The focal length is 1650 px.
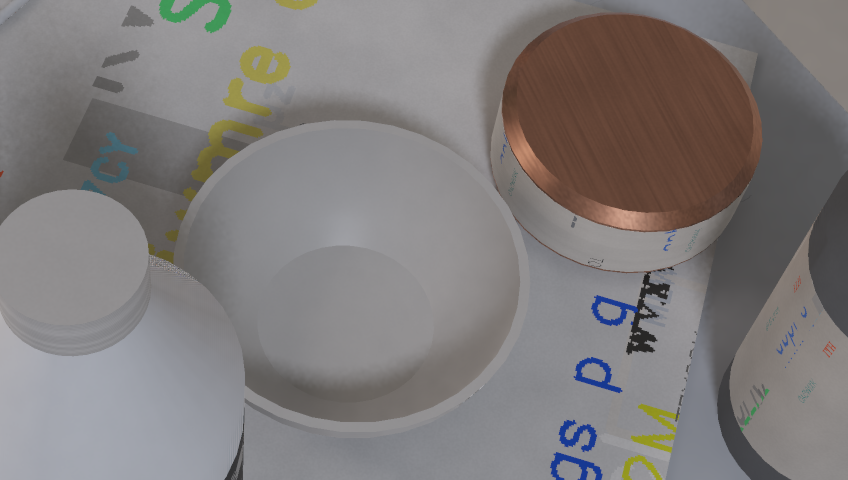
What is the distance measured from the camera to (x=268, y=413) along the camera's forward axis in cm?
46.0

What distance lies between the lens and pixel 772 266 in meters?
0.546

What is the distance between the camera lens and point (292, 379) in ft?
1.643

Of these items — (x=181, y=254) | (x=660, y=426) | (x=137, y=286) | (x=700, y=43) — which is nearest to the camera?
(x=137, y=286)

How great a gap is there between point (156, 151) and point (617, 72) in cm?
15.3

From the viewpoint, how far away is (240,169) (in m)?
0.500

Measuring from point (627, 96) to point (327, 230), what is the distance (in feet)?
0.346

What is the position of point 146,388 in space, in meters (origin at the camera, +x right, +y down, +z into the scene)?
(-0.057, 0.030, 0.336)

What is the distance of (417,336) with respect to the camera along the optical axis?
1.682ft

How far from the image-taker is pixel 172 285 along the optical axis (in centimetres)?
35.4

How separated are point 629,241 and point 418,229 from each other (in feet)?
0.218

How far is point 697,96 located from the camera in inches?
20.96

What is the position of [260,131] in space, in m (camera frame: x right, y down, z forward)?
(-0.055, -0.036, 0.550)

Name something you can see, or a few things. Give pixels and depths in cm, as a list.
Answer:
- bowl [358,275]: 52.1 cm

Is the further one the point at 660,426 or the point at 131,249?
the point at 660,426

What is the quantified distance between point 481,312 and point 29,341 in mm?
209

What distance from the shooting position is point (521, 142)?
518 mm

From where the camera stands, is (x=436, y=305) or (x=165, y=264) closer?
(x=165, y=264)
